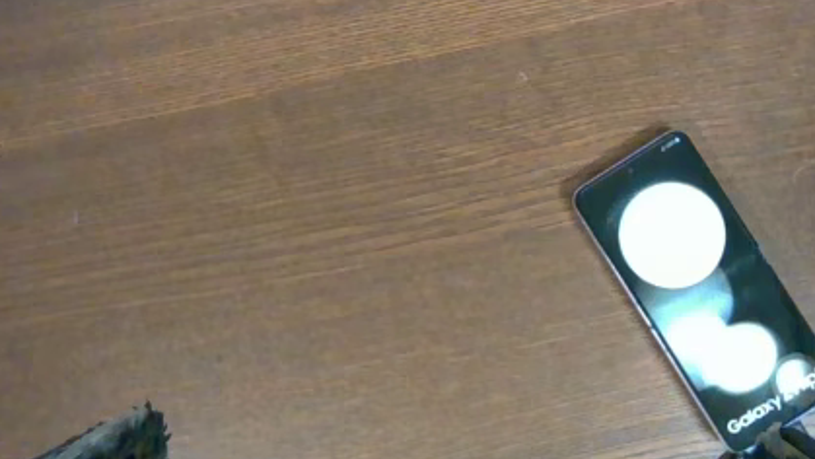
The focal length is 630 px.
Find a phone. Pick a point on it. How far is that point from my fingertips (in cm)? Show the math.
Where the fingertips would meet: pixel (464, 456), depth: about 9.5 cm
Phone: pixel (673, 240), depth: about 33.5 cm
Forward = object depth - fingertip depth = 33.5 - 9.5 = 24.0 cm
Right of the fingertips: about 10.9 cm
Down from the fingertips: about -3.0 cm
Distance = sqrt(forward^2 + right^2 + down^2) = sqrt(24.0^2 + 10.9^2 + (-3.0)^2) = 26.5 cm
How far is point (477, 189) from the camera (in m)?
0.347
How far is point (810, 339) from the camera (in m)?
0.332
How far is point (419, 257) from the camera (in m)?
0.347
